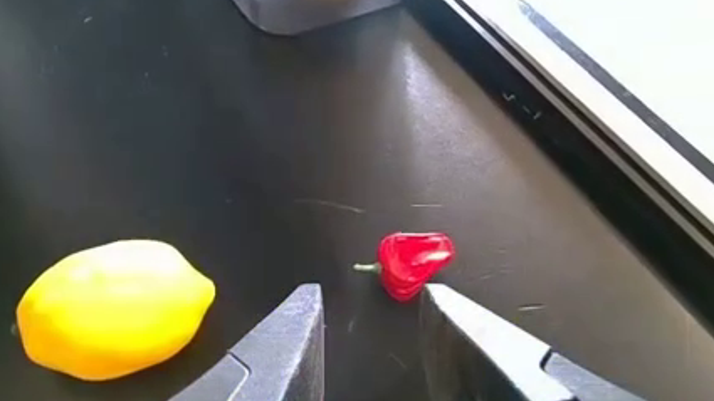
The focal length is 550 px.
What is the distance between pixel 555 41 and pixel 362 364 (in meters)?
0.274

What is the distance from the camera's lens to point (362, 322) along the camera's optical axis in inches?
9.73

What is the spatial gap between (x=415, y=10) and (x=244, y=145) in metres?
0.179

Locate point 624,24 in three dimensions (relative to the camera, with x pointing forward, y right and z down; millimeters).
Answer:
(2019, 956, -633)

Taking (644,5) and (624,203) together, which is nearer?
(624,203)

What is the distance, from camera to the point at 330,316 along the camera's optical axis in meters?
0.247

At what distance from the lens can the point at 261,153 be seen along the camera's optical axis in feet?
0.976

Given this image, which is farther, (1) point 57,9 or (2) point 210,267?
(1) point 57,9

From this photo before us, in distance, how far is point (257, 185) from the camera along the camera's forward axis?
284 millimetres

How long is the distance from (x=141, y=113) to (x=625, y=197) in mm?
277

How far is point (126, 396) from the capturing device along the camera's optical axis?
211 mm

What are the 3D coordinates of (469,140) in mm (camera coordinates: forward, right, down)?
(330, 66, -36)

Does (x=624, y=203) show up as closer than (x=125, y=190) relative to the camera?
No

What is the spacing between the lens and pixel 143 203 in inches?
10.48

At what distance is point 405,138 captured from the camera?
0.323m

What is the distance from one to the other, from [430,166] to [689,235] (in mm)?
139

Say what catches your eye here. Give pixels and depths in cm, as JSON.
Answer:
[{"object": "lemon", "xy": [115, 306], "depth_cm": 18.7}]

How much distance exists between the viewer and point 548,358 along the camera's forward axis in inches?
2.93
